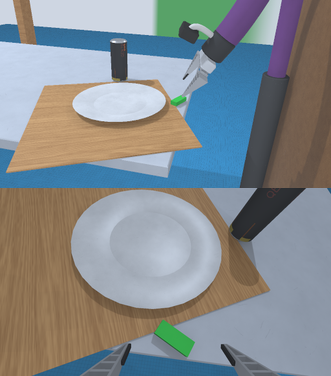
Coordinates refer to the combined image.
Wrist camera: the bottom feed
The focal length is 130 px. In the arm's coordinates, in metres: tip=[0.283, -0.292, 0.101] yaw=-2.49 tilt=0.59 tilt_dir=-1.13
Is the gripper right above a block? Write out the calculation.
Block: at (174, 338)
Where the gripper would land: (167, 345)
Error right in the image ≈ 0.007 m
Error up in the image ≈ 0.007 m
Image right, in the arm's axes = (cos(yaw), sin(yaw)) = (cos(-2.49), sin(-2.49)) = (-0.795, -0.606)
Image up, in the arm's axes = (-sin(yaw), cos(yaw)) = (0.606, -0.795)
Move = error right × image right + error up × image up = 0.007 × (-0.795, -0.606) + 0.007 × (0.606, -0.795) = (-0.001, -0.010) m
New position = tip + move = (0.283, -0.292) + (-0.001, -0.010) = (0.282, -0.302) m
Distance to move = √((-0.001)² + (-0.010)²) = 0.010 m
Lined up (within 0.02 m)? 0.010 < 0.02, so yes
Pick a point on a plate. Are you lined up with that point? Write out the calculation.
Plate: at (146, 249)
Where the gripper would land: (167, 345)
Error right in the image ≈ -0.037 m
Error up in the image ≈ 0.144 m
Image right, in the arm's axes = (cos(yaw), sin(yaw)) = (cos(-2.49), sin(-2.49)) = (-0.795, -0.606)
Image up, in the arm's axes = (-sin(yaw), cos(yaw)) = (0.606, -0.795)
Move = error right × image right + error up × image up = -0.037 × (-0.795, -0.606) + 0.144 × (0.606, -0.795) = (0.117, -0.092) m
New position = tip + move = (0.283, -0.292) + (0.117, -0.092) = (0.400, -0.384) m
Distance to move = √(0.117² + (-0.092)²) = 0.149 m
Lined up (within 0.02 m)? 0.149 ≥ 0.02, so no
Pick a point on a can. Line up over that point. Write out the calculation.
Can: at (261, 211)
Where the gripper would land: (167, 345)
Error right in the image ≈ 0.138 m
Error up in the image ≈ 0.190 m
Image right, in the arm's axes = (cos(yaw), sin(yaw)) = (cos(-2.49), sin(-2.49)) = (-0.795, -0.606)
Image up, in the arm's axes = (-sin(yaw), cos(yaw)) = (0.606, -0.795)
Move = error right × image right + error up × image up = 0.138 × (-0.795, -0.606) + 0.190 × (0.606, -0.795) = (0.005, -0.235) m
New position = tip + move = (0.283, -0.292) + (0.005, -0.235) = (0.288, -0.527) m
Distance to move = √(0.005² + (-0.235)²) = 0.235 m
Lined up already (within 0.02 m)? 0.235 ≥ 0.02, so no
